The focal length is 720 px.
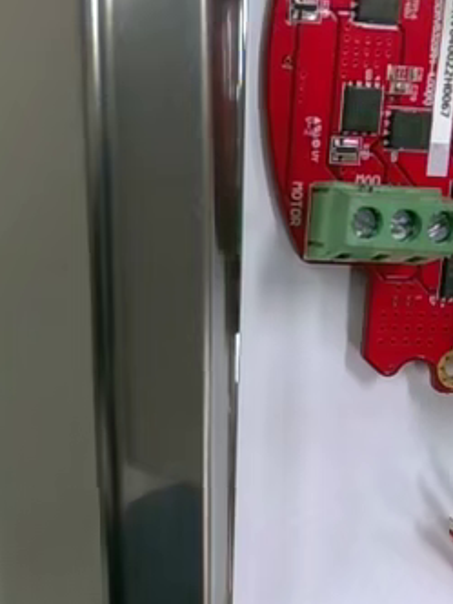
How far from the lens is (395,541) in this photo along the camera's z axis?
12.4 centimetres

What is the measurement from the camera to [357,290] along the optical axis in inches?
4.83

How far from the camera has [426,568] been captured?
0.415ft

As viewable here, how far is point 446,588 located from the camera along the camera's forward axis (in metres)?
0.128

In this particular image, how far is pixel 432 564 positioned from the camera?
127 millimetres

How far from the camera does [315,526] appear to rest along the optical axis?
11.9 cm

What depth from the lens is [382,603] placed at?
0.124m

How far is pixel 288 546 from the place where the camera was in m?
0.118

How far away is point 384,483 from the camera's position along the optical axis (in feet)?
0.403
